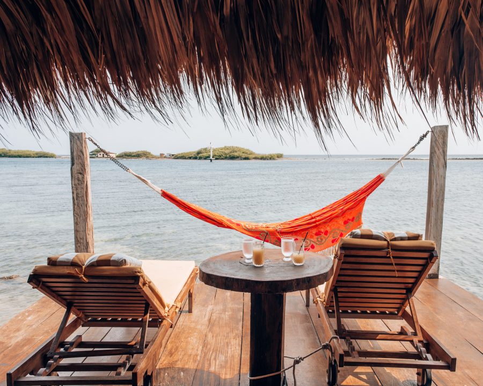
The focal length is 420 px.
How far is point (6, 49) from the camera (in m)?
2.00
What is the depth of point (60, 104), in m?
2.17
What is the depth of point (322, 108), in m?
2.06
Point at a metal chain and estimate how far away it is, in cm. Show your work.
Pixel: (109, 156)
Edge pixels: (87, 137), (128, 171)
Apparent size = sqrt((128 - 87)^2 + (171 - 137)^2) = 53 px
Real size: about 52.8 cm
Distance from the camera = focal length * real size / apparent size = 420 * 52.8 / 53 = 418.4 cm
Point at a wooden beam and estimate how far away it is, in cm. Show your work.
Pixel: (436, 191)
Edge pixels: (433, 277), (439, 126)
Apparent size = sqrt((439 - 433)^2 + (277 - 126)^2) = 151 px
Real size: about 151.4 cm
Distance from the camera = focal length * real size / apparent size = 420 * 151.4 / 151 = 421.1 cm
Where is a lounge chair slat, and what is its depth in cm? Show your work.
Pixel: (396, 363)
Edge pixels: (344, 361), (449, 365)
Apparent size = sqrt((449 - 344)^2 + (365 - 361)^2) = 105 px
Real size: about 64.9 cm
Distance from the camera = focal length * real size / apparent size = 420 * 64.9 / 105 = 259.6 cm
